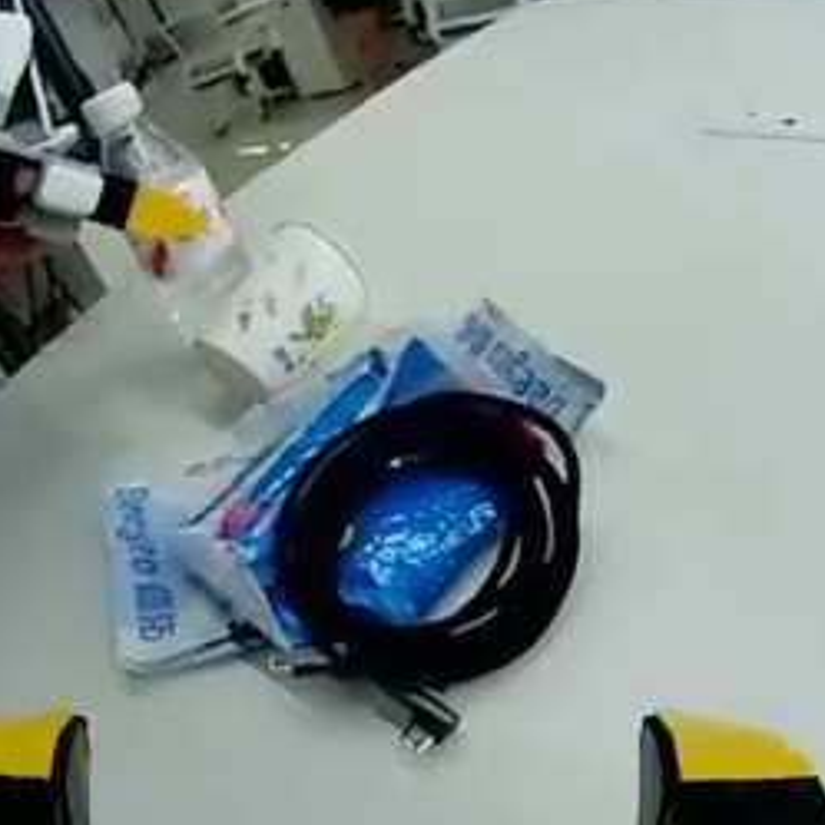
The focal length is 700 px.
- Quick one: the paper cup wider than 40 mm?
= yes
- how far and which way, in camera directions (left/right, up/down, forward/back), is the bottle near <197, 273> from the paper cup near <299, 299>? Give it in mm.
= left: 61, up: 23, forward: 41
